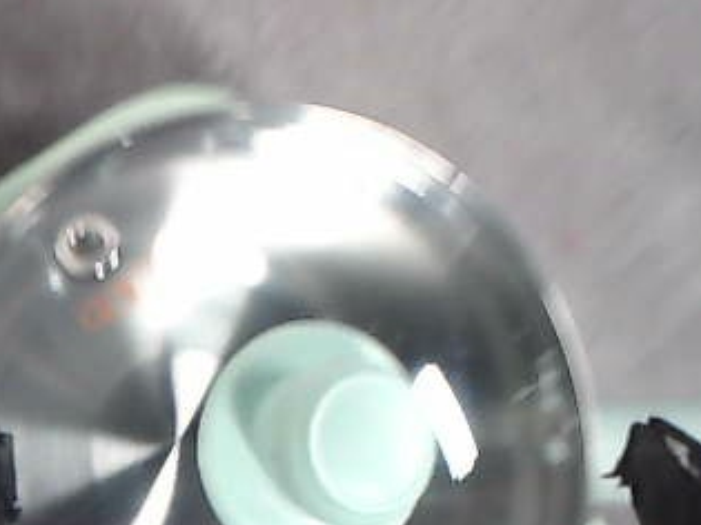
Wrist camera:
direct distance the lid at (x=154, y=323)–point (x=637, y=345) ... 29 cm
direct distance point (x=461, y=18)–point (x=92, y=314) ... 28 cm
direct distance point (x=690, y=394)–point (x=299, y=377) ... 31 cm
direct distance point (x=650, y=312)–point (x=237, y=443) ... 30 cm
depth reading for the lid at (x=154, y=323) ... 21 cm
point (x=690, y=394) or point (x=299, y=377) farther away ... point (x=690, y=394)
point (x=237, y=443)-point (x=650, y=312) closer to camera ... point (x=237, y=443)
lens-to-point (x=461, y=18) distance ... 44 cm
